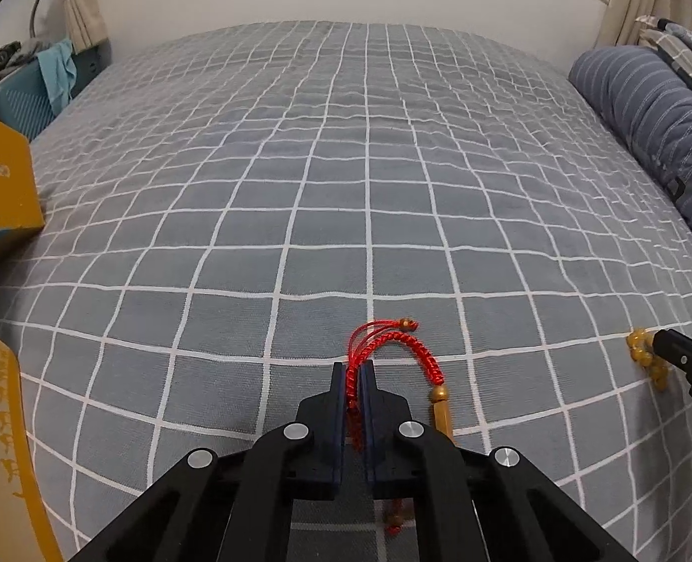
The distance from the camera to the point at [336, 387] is 9.4 cm.
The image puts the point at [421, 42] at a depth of 55.3 cm.
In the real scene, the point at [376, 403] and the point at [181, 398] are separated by 9.4 cm, point to point.
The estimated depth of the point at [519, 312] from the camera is 15.6 cm.
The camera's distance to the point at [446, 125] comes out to 32.5 cm.
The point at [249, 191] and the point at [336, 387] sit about 17.6 cm from each other.
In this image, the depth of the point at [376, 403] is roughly 8.5 cm.
